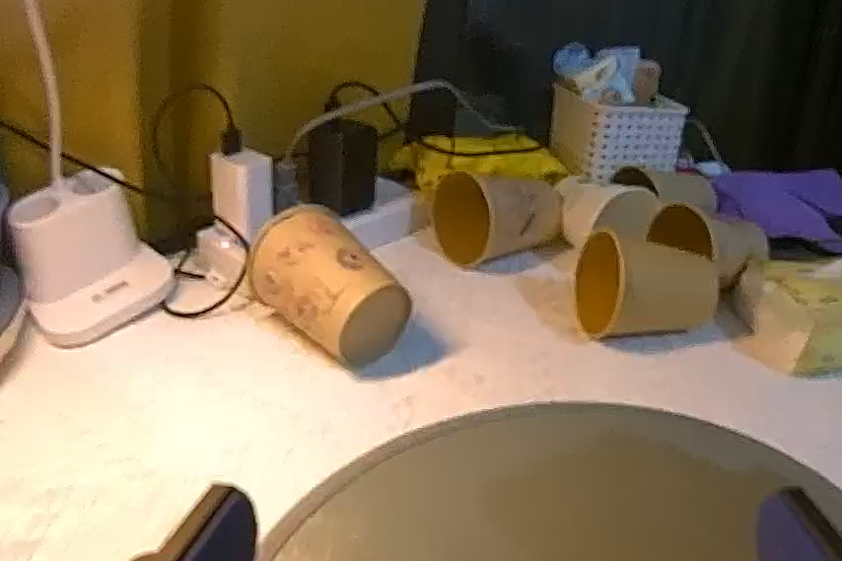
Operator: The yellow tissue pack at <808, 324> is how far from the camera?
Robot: It's about 35.4cm away.
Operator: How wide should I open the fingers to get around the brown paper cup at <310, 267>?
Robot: Best guess: 6.1cm.
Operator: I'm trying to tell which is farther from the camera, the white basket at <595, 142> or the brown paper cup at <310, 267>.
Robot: My answer is the white basket.
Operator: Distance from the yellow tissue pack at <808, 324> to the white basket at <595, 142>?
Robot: Around 24.6cm, point to point.
